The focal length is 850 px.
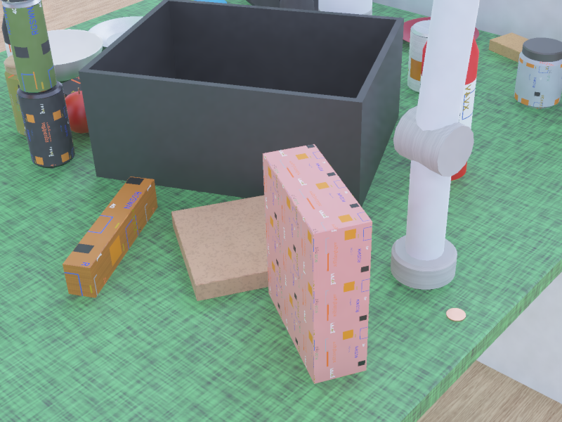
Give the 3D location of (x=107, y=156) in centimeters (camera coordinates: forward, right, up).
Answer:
(123.8, -25.3, 8.0)

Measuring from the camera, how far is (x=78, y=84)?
147.0cm

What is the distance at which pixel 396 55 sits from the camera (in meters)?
1.286

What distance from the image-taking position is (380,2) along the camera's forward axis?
1861mm

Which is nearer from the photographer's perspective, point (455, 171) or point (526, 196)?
point (455, 171)

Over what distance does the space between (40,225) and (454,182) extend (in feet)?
1.925

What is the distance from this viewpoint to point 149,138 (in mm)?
1197

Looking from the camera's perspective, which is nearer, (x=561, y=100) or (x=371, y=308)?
(x=371, y=308)

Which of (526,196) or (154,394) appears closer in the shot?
(154,394)

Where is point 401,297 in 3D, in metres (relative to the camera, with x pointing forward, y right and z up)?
(1.012, 0.144, -0.104)

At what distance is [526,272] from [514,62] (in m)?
0.639

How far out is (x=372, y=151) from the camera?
119.9 cm

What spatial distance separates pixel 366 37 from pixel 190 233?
460 millimetres

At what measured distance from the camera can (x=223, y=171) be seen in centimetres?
119.1

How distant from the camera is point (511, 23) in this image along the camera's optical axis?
1.670 meters

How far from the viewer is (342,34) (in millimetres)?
1341

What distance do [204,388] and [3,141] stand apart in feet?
2.182
